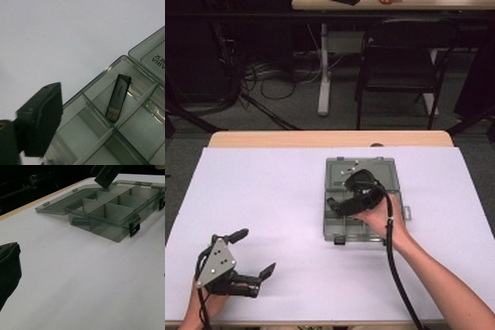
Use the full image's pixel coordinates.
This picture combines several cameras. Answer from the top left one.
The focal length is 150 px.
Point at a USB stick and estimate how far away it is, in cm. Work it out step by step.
Location: (117, 97)
Opposite edges: (110, 121), (125, 75)
Size in pixels = sqrt((125 - 110)^2 + (121 - 75)^2) = 48 px
Real size: about 6.1 cm
Depth = focal length * real size / size in pixels = 150 * 6.1 / 48 = 19.1 cm
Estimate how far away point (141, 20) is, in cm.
24.8
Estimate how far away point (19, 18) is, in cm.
26.6
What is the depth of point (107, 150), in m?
0.164
